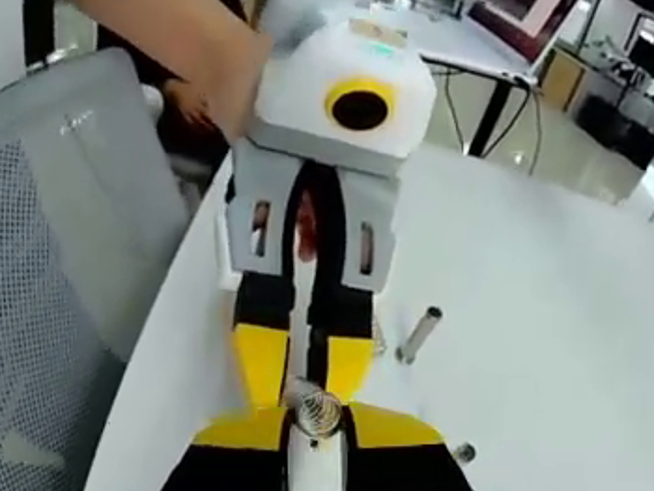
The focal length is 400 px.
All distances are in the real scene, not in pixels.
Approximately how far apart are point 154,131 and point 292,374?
22.5cm

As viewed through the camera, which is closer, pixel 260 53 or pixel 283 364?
pixel 283 364

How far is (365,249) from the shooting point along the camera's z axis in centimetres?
18.0

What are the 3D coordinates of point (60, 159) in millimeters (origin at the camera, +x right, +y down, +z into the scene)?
(-169, -55, 207)

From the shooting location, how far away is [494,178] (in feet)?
1.894

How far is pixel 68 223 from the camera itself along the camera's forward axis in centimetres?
21.7

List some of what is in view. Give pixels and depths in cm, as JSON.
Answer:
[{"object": "spring", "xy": [311, 406], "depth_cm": 12.1}]

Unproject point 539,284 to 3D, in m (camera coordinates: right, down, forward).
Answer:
(0.245, 0.046, 0.410)

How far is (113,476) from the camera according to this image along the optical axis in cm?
18.0

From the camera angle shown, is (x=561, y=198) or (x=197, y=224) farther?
(x=561, y=198)

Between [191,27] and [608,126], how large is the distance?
5281mm

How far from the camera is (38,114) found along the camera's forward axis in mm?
185

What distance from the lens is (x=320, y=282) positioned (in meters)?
0.183

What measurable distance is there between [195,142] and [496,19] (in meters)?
0.786

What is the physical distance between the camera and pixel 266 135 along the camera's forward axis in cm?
16.6

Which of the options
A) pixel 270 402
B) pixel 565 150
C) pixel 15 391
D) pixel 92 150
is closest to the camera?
pixel 270 402

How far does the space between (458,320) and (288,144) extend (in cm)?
24.8

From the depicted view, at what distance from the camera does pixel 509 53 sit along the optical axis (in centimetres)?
57.9
